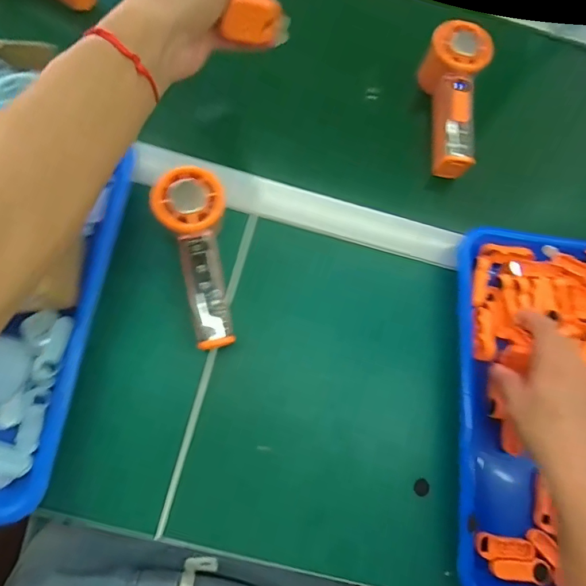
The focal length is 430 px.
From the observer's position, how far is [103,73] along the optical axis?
0.228m

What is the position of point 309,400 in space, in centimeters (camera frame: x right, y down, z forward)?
(1.5, 10.0, 40.6)

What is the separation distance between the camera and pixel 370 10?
55.7 centimetres

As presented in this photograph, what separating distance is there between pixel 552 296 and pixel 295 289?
0.253m

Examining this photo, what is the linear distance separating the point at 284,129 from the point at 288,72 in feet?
0.250

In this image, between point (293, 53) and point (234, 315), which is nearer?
point (234, 315)

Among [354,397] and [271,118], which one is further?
[271,118]

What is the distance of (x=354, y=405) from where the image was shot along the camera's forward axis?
0.399 metres

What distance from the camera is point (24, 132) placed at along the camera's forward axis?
0.685 ft

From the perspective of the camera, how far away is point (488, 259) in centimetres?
42.7

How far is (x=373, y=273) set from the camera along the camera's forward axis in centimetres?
42.3

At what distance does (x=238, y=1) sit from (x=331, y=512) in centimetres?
40.6

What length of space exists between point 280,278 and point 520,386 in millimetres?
229

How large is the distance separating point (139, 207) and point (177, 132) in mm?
245

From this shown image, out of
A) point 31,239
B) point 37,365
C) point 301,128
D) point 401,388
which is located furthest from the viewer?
point 301,128

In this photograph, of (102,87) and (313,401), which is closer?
(102,87)

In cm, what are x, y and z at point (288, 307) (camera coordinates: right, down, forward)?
(-0.5, 1.4, 42.2)

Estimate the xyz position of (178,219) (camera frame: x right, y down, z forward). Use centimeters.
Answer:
(-9.5, -6.1, 35.9)

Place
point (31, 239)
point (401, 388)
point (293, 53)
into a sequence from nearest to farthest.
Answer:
1. point (31, 239)
2. point (401, 388)
3. point (293, 53)

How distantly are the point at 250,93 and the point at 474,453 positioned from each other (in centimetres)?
52.1

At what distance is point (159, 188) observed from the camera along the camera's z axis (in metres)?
0.358

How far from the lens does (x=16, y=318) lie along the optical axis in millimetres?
367

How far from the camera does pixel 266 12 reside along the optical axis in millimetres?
301
